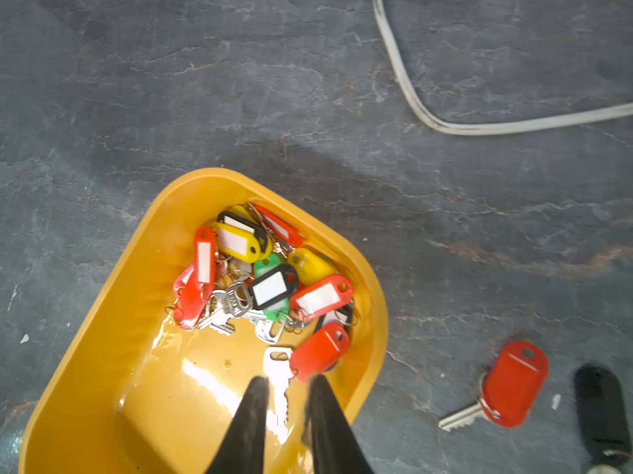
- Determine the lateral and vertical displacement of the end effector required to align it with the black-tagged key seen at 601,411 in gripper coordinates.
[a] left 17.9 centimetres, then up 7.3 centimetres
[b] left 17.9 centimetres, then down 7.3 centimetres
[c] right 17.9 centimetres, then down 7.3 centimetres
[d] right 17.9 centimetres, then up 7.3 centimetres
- c
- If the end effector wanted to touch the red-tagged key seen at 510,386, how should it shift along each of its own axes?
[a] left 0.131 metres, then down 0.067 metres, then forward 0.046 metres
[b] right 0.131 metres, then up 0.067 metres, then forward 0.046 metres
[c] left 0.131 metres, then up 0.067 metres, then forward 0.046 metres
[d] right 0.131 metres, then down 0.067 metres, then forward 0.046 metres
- d
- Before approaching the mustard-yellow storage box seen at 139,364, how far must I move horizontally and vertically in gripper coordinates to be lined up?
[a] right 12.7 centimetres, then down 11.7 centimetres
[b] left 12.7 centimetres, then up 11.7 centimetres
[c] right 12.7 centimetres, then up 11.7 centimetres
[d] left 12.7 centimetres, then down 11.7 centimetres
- d
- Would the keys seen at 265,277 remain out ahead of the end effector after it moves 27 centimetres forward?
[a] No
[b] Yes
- a
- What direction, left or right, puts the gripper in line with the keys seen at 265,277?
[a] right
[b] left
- b
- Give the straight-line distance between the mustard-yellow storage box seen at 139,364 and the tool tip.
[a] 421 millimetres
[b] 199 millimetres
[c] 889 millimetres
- b
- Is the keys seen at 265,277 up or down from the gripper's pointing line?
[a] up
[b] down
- b
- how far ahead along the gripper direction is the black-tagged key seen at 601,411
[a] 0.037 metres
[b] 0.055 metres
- a
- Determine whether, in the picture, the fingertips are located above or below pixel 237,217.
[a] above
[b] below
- b
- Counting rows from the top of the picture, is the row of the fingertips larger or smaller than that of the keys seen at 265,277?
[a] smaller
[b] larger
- b
